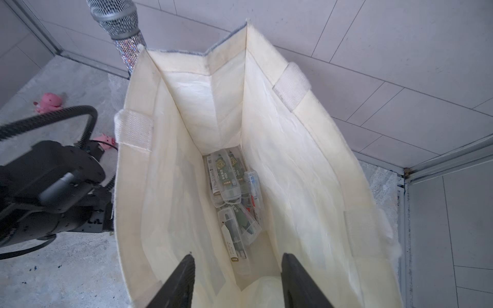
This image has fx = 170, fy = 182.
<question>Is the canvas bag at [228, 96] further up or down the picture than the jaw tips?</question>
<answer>up</answer>
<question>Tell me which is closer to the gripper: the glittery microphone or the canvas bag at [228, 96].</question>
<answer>canvas bag</answer>
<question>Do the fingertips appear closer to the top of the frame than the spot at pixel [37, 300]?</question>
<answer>yes</answer>
